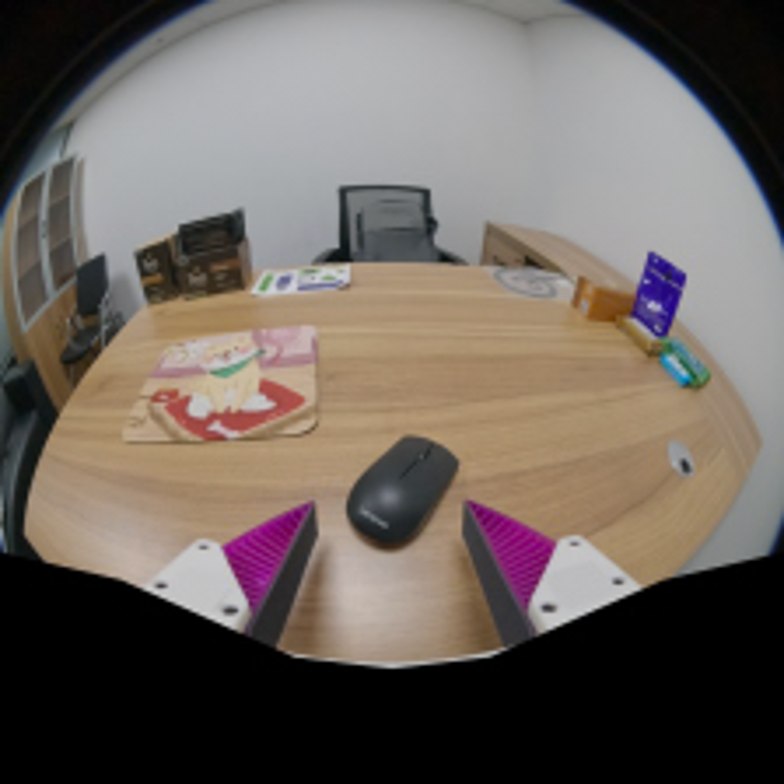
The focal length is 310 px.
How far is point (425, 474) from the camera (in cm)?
23.2
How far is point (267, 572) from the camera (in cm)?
9.2
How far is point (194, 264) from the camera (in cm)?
48.5
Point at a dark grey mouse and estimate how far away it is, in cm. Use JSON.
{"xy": [397, 495], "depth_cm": 21.2}
